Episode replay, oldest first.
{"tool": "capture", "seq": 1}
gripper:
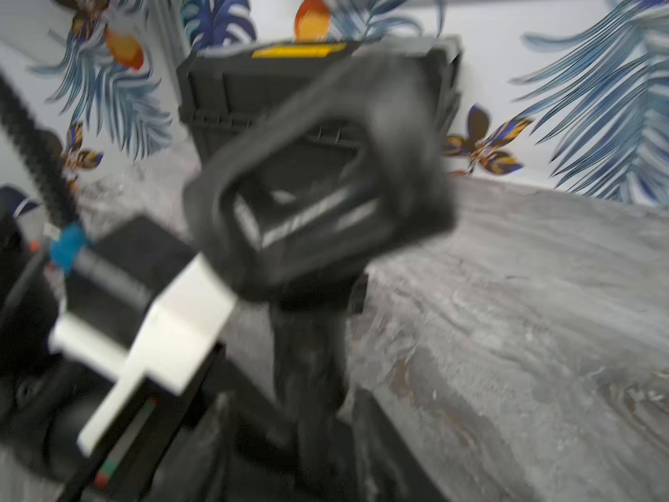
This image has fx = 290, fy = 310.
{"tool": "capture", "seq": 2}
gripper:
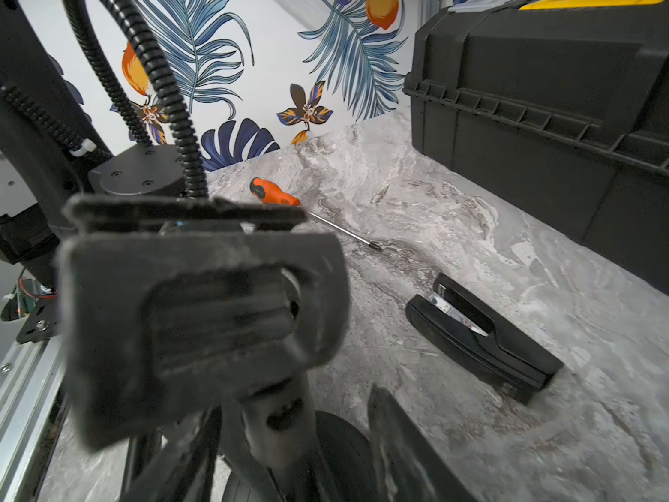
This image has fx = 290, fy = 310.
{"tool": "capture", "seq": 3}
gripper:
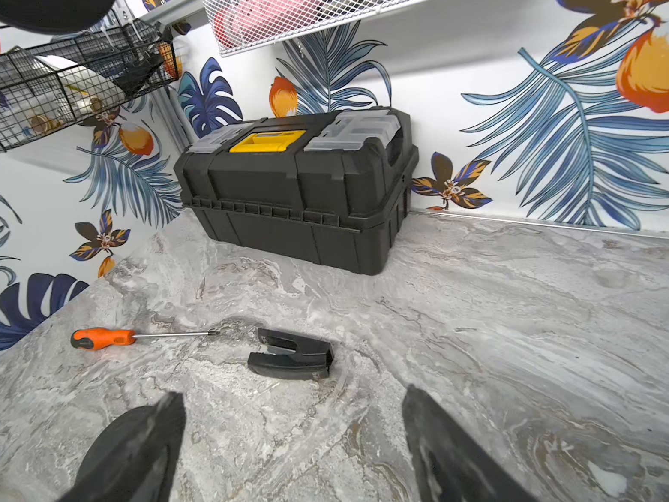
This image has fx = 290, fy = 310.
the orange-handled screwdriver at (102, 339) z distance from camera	421mm
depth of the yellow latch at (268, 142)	458mm
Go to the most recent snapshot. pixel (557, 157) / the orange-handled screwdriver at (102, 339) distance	728mm
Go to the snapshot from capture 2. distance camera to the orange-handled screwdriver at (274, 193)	450mm
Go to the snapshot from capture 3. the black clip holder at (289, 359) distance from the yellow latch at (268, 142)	314mm
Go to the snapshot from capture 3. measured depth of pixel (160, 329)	447mm
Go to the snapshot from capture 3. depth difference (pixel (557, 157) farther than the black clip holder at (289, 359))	102mm
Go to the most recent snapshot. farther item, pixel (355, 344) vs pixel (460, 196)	pixel (460, 196)
